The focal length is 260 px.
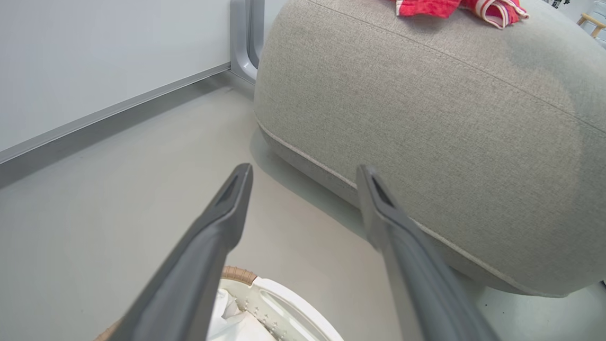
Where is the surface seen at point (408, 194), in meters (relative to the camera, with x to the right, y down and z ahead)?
(0.143, 0.032, 0.354)

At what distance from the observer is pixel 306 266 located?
419mm

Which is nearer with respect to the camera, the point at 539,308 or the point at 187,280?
the point at 187,280

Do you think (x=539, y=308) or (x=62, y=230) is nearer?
(x=62, y=230)

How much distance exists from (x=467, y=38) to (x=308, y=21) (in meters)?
0.19

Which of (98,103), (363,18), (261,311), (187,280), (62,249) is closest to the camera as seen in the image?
(187,280)

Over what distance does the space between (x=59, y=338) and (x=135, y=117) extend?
41.7 centimetres

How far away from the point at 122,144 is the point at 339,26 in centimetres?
46.2

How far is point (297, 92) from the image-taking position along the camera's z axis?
1.176 ft

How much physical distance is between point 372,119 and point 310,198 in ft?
0.76

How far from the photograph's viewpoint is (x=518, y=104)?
257 mm

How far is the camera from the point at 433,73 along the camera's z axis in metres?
0.28

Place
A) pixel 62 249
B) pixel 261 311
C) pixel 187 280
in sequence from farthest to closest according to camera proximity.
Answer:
pixel 62 249 > pixel 261 311 > pixel 187 280

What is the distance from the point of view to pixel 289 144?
16.74 inches

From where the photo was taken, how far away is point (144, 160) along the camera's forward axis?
1.573 feet

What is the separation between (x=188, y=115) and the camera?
0.59 meters

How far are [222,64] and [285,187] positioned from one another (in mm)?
359

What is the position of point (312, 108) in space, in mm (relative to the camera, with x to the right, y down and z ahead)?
(13, -87, 358)

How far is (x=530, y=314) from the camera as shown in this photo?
1.462 ft

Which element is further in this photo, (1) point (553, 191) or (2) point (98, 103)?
(2) point (98, 103)

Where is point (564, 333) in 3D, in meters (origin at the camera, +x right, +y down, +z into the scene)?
(0.457, 0.287, 0.437)

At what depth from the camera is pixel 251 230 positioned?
0.44m

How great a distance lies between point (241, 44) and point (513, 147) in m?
0.58
